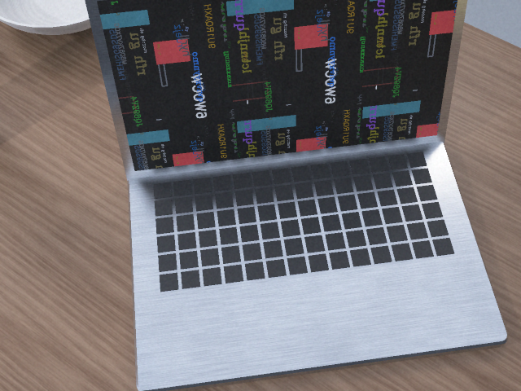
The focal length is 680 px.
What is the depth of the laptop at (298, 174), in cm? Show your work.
True span ≈ 31.1 cm
Edges: (128, 196), (448, 156)
Span in pixels = √((448 − 128)² + (196 − 156)²) = 322 px
Depth = focal length × true span ÷ span in pixels = 680 × 31.1 ÷ 322 = 65.7 cm
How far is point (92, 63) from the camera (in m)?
0.75
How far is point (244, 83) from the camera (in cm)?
60.2
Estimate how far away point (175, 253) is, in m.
0.61
